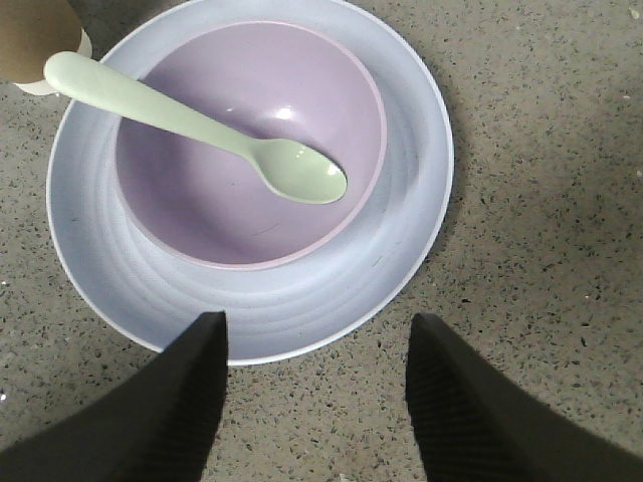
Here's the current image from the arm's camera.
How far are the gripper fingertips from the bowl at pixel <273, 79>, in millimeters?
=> around 203 millimeters
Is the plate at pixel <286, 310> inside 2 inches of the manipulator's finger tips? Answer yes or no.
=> no
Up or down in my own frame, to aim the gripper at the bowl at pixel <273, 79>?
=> up
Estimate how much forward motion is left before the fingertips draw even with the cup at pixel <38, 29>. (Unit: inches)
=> around 8.2 inches
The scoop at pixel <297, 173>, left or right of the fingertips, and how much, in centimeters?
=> 1.2 centimeters left
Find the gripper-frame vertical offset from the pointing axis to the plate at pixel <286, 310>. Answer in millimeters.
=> 57 millimeters down
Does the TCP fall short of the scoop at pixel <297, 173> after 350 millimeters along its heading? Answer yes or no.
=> no
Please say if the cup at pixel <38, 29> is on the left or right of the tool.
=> left
